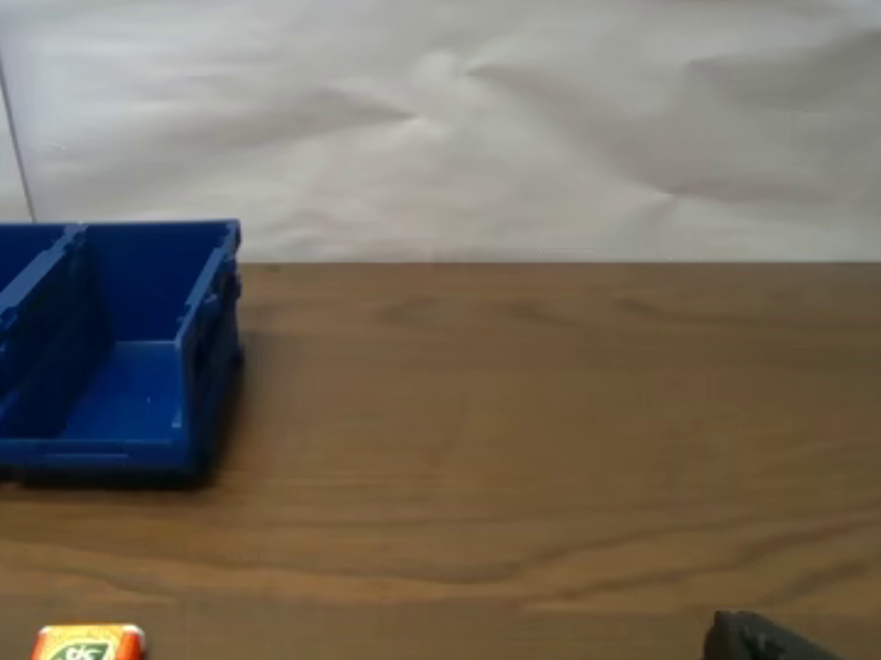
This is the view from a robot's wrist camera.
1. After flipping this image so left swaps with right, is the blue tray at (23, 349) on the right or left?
Right.
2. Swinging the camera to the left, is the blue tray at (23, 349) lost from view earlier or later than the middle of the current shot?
Later.
